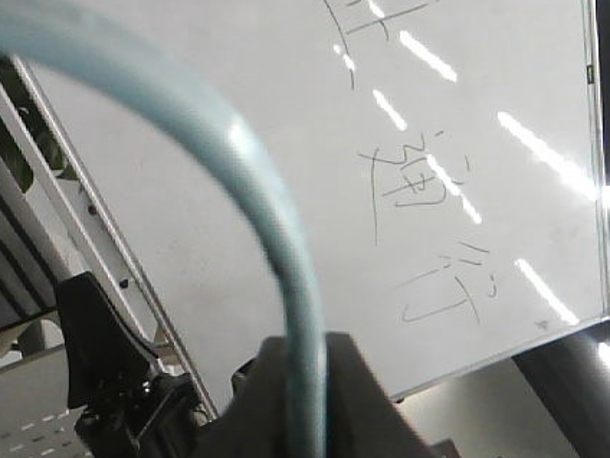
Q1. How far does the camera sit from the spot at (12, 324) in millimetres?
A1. Roughly 1219 mm.

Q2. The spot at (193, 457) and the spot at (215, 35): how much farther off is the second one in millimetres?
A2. Roughly 966 mm.

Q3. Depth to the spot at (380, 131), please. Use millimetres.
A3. Roughly 1187 mm.

